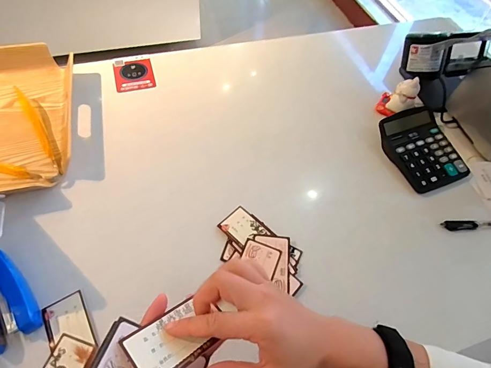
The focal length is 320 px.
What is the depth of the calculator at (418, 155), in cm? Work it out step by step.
Edges: (396, 113), (444, 186)
Physical size ≈ 15.2 cm
Apparent size = √((444 − 396)² + (186 − 113)²) = 87 px
Depth = focal length × physical size / apparent size = 320 × 15.2 / 87 = 55.9 cm
